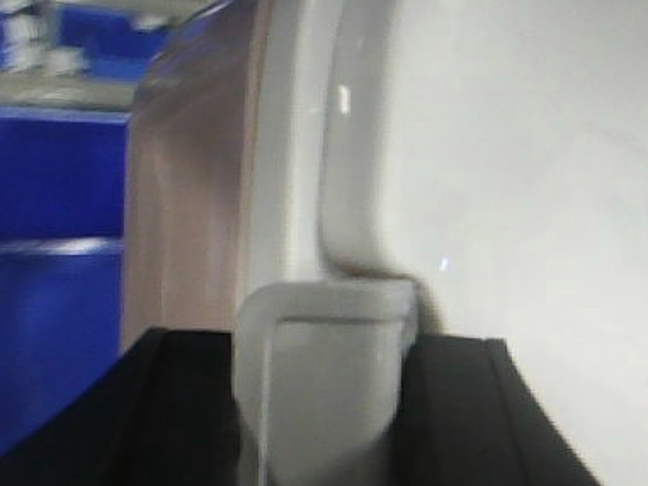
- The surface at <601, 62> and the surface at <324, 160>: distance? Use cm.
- 5.9 centimetres
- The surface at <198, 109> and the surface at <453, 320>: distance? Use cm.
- 10.1 centimetres
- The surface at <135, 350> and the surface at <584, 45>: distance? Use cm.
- 9.6 centimetres
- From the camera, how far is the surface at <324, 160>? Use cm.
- 12.8 centimetres
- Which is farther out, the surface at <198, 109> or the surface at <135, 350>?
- the surface at <198, 109>
